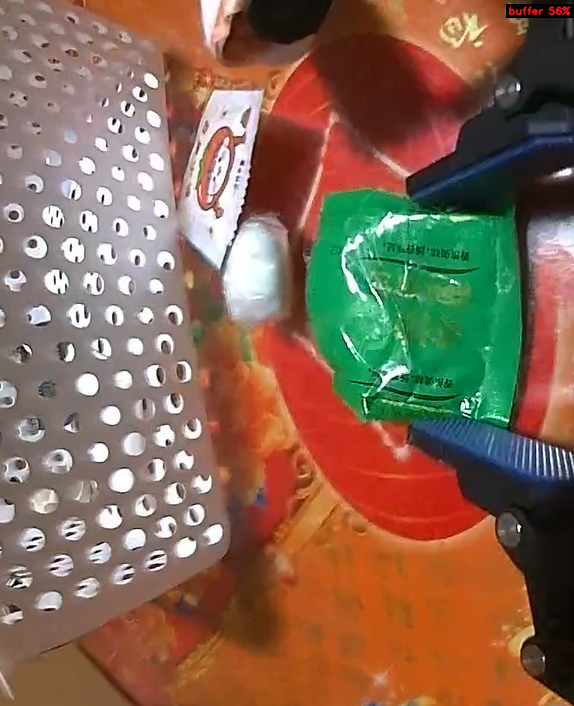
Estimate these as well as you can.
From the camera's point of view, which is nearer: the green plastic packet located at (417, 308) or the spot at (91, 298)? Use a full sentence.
Between the spot at (91, 298) and the green plastic packet located at (417, 308), the nearer to the camera turns out to be the green plastic packet located at (417, 308).
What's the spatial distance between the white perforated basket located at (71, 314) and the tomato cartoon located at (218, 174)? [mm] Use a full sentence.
The direct distance between the white perforated basket located at (71, 314) and the tomato cartoon located at (218, 174) works out to 73 millimeters.
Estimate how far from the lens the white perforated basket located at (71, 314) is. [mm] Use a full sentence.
From the lens, the white perforated basket located at (71, 314) is about 146 millimeters away.
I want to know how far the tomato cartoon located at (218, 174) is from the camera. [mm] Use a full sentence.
The camera sees the tomato cartoon located at (218, 174) at a depth of 161 millimeters.
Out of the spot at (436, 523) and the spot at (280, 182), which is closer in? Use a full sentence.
Of the two, the spot at (436, 523) and the spot at (280, 182), the one nearest the camera is the spot at (436, 523).
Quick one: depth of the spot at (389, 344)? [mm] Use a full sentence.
The distance from the camera to the spot at (389, 344) comes out to 116 millimeters.
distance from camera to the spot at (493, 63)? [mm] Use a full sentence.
Measured from the camera, the spot at (493, 63) is 110 millimeters away.
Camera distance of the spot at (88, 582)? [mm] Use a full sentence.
From where the picture was taken, the spot at (88, 582) is about 135 millimeters away.
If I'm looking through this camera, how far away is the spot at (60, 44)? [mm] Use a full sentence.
In this image, the depth of the spot at (60, 44) is roughly 148 millimeters.
